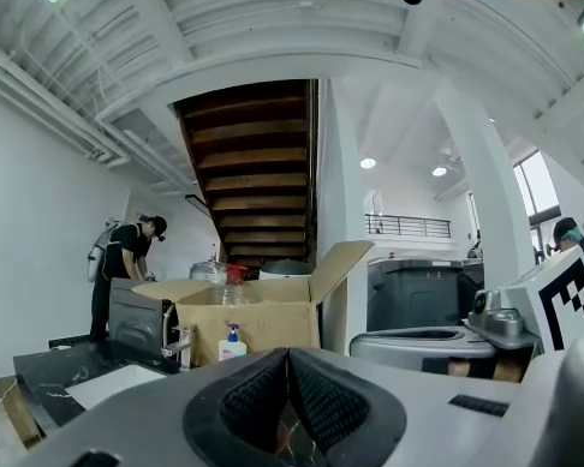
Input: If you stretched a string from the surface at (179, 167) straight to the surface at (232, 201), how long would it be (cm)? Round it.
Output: The distance is about 116 cm.
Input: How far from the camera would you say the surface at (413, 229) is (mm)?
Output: Approximately 3361 mm.
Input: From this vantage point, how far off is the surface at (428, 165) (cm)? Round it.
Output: Somewhere near 263 cm.
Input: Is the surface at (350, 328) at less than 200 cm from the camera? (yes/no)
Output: Yes
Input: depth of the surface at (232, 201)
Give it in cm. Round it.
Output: 230 cm from the camera.
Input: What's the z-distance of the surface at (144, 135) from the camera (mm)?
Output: 1736 mm.
